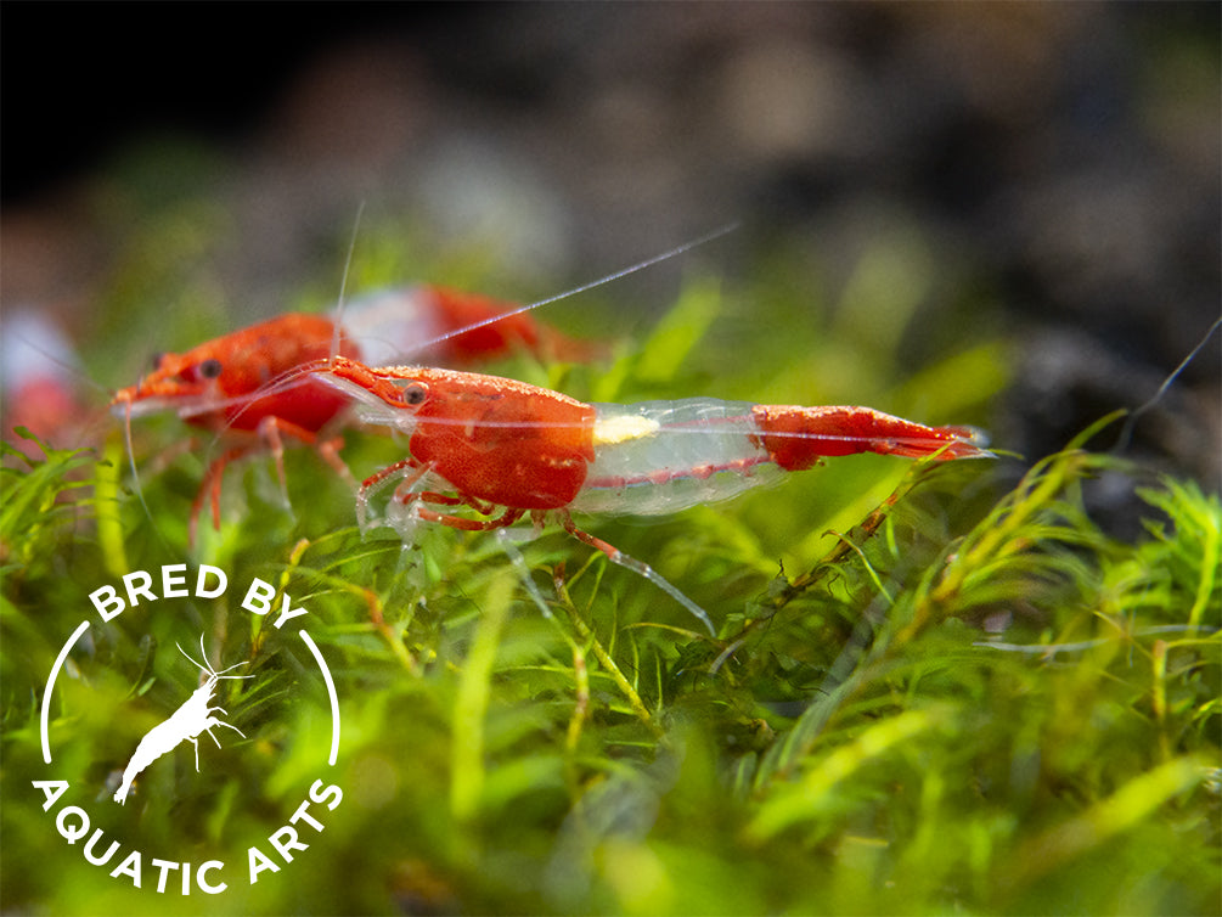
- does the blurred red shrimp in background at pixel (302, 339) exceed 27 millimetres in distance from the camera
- Yes
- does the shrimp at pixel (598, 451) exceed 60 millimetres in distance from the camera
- No
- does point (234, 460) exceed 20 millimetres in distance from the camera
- Yes
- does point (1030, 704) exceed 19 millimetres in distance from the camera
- Yes
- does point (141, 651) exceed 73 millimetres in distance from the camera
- No
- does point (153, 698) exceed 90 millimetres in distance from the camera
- No
